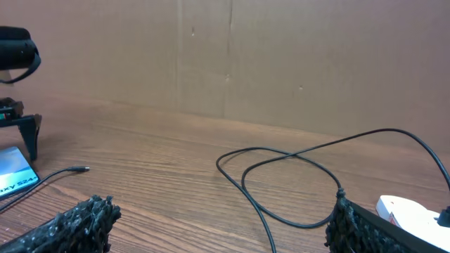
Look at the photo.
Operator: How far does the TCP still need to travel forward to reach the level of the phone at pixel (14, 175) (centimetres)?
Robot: Roughly 23.2 centimetres.
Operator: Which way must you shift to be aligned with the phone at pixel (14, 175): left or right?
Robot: Looks like left.
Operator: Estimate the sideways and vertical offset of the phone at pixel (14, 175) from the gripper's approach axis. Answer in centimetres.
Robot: Go 34.7 centimetres left and 15.9 centimetres down.
